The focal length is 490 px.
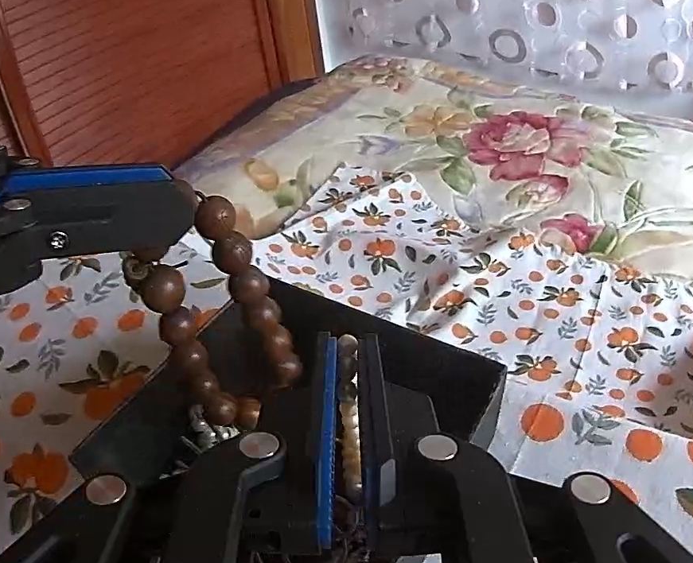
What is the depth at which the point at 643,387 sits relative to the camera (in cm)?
48.2

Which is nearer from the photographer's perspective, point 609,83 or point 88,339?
point 88,339

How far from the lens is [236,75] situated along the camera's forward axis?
1147 mm

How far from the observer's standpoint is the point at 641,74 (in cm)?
151.1

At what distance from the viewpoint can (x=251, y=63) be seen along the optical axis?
117.7cm

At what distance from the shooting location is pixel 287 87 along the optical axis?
1277 millimetres

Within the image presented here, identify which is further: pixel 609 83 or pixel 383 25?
pixel 383 25

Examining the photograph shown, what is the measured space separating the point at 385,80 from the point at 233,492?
1.27 meters

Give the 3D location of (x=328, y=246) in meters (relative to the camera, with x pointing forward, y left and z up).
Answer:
(0.746, 0.028, 0.052)

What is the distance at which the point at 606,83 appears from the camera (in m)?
1.62

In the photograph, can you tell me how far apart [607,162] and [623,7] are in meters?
1.05

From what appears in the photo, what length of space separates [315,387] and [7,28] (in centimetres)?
90.1

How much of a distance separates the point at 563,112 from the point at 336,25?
145.0cm

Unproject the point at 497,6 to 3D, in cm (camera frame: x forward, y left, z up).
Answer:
(165.4, -60.7, 107.5)

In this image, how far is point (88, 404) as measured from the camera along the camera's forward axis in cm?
25.8

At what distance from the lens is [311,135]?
1001mm

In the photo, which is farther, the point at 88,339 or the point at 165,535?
the point at 88,339

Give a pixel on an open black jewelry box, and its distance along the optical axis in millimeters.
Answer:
(428,369), 198 millimeters
